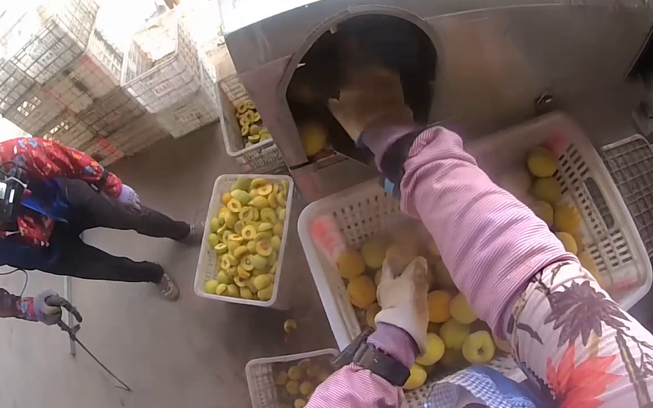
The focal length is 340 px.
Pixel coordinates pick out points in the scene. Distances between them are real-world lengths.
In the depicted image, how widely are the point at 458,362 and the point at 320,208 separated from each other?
37.7 cm

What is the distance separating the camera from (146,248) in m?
1.686

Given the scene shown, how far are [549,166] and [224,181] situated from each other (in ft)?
4.059

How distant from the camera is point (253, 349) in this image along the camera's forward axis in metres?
1.372

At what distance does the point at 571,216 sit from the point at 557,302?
46.1cm

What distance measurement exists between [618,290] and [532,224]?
1.426 feet

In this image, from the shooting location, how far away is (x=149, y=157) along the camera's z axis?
78.11 inches

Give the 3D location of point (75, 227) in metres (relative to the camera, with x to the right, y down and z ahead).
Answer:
(-0.900, 0.064, 0.990)

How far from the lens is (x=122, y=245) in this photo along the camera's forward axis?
172.1 cm

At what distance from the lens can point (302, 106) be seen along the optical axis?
458 mm

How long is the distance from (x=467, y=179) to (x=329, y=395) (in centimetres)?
24.9

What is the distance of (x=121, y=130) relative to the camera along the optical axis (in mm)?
1771

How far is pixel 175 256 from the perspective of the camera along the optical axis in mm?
1617

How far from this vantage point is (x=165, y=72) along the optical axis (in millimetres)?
1496

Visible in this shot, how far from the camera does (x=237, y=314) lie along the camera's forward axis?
1.441m

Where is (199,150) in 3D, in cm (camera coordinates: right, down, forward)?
(-74.6, -32.8, 191.3)

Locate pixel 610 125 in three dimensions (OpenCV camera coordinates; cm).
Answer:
(82.0, -25.0, 72.2)
